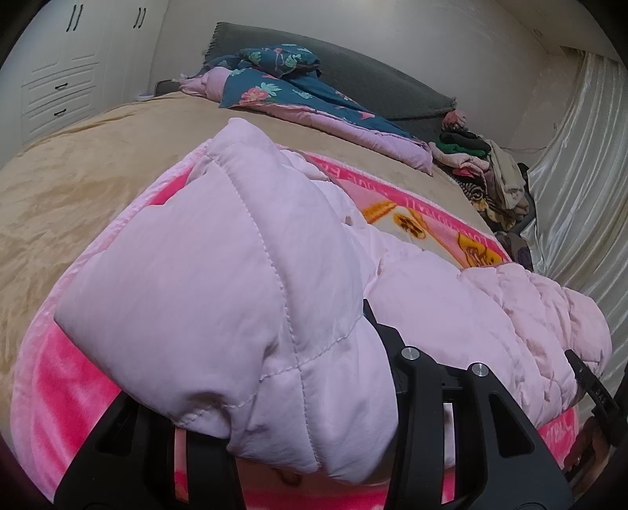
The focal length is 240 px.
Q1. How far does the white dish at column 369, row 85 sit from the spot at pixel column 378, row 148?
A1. No white dish in view.

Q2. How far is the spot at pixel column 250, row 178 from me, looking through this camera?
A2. 2.5 inches.

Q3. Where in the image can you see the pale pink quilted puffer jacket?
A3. column 236, row 275

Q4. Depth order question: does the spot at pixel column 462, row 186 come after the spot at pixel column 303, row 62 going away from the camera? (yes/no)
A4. Yes.

